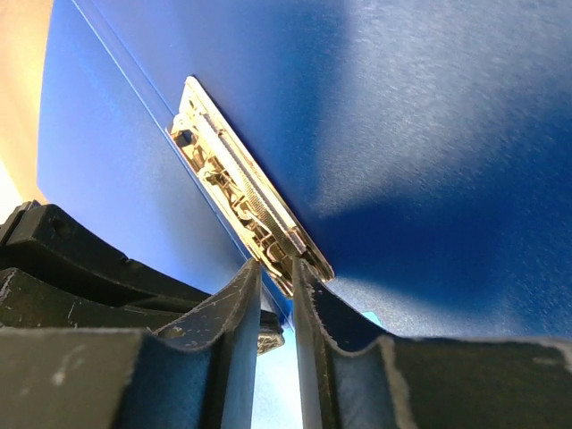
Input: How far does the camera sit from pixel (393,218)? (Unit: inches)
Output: roughly 4.4in
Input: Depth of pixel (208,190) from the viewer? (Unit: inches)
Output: roughly 6.7in
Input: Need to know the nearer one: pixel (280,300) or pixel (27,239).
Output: pixel (27,239)
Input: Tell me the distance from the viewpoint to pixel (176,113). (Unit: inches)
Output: roughly 6.5in
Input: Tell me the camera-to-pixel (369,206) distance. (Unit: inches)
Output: roughly 4.5in
